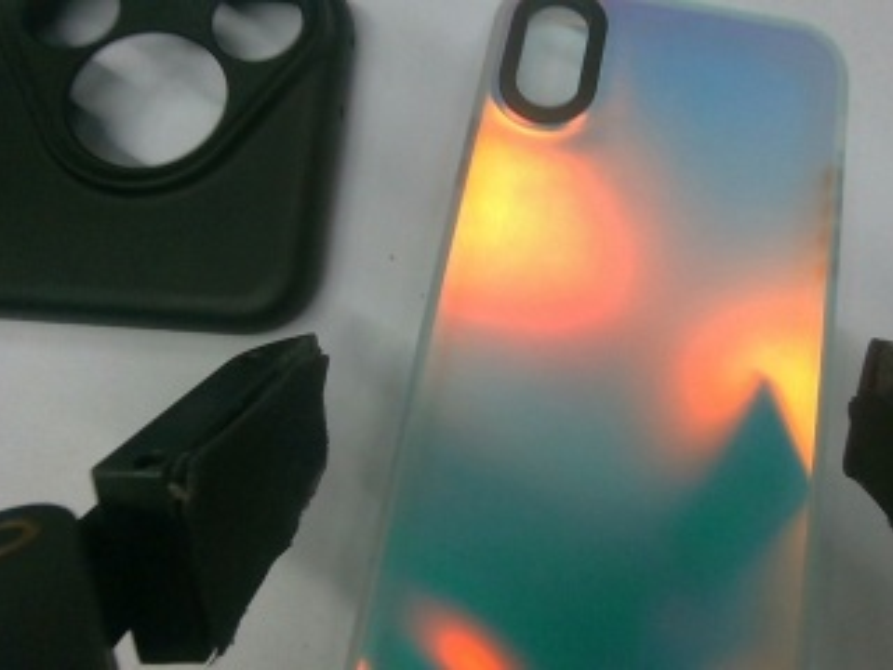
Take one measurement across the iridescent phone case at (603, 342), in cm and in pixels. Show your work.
Actual size ≈ 8.0 cm
Edges: (421, 326), (821, 363)
Size in the image = sqrt((821 - 421)^2 + (363 - 326)^2) = 402 px
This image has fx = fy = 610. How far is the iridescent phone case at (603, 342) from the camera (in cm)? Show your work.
Depth = focal length * actual size / size in the image = 610 * 8.0 / 402 = 12.1 cm
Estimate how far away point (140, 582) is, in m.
0.061
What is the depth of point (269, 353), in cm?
8.3
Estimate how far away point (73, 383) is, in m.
0.114
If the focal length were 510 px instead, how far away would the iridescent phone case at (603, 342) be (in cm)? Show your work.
Depth = focal length * actual size / size in the image = 510 * 8.0 / 402 = 10.1 cm
